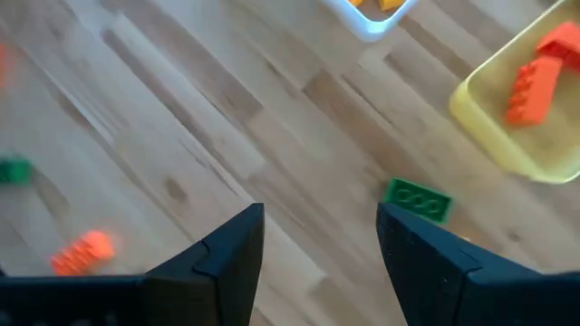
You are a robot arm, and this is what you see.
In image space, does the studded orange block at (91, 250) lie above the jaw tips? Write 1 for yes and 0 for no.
0
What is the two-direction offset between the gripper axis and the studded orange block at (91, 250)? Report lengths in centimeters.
26.2 centimeters left, 16.9 centimeters down
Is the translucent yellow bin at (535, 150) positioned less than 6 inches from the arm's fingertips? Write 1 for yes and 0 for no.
0
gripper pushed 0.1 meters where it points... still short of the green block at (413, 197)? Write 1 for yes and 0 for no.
1
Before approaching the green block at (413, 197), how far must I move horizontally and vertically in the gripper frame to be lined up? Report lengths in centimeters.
11.9 centimeters right, 9.3 centimeters down
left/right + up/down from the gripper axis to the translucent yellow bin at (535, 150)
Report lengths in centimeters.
25.3 centimeters right, 4.3 centimeters down
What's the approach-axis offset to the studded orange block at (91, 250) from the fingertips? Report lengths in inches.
7.9 inches
